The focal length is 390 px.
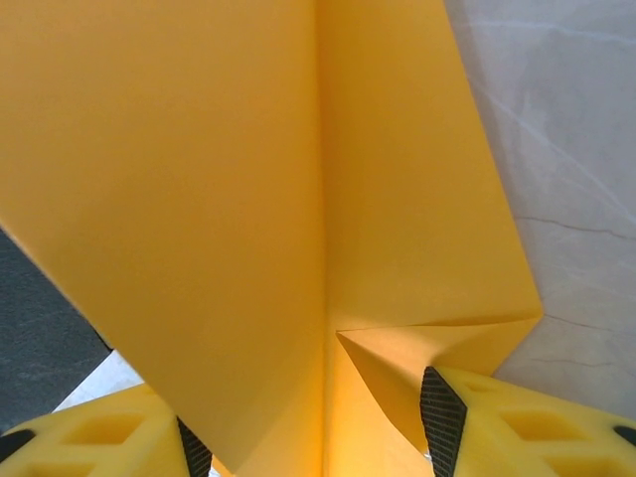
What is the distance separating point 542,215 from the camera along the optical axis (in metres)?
0.07

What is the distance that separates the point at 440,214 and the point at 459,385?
0.113 ft

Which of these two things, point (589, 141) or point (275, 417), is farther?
point (275, 417)

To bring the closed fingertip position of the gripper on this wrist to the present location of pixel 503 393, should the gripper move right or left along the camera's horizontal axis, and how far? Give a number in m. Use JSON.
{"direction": "right", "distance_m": 0.035}

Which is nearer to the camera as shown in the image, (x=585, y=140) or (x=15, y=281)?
(x=585, y=140)

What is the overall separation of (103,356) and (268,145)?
0.07 m

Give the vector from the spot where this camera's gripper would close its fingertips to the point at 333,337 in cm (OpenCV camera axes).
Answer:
(0.4, -1.0, 0.7)

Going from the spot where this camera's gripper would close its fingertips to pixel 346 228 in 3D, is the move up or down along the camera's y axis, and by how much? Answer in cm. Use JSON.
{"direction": "up", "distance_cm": 3.8}

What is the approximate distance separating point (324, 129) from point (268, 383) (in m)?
0.06

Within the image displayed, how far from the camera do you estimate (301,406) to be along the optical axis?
0.335 ft

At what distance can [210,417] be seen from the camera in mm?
80

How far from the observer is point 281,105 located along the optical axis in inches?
3.06

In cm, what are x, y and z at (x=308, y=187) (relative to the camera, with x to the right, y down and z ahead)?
(-0.1, -1.2, 8.6)

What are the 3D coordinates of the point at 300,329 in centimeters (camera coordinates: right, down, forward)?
(-0.3, 2.2, 9.6)

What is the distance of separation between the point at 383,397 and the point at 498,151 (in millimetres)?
64

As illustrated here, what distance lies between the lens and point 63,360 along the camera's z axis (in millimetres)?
94

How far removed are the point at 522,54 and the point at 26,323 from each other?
0.12 meters

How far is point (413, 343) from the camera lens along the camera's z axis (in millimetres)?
89

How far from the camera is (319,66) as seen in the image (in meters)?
0.08

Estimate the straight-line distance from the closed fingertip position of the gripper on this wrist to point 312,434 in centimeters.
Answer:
2.6

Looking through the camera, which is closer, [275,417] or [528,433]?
[528,433]

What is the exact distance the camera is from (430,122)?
7.3 centimetres

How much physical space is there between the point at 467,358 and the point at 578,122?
0.05 m

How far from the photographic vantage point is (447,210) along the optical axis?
77 mm

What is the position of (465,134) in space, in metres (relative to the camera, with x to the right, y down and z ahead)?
(0.028, -0.019, 0.071)
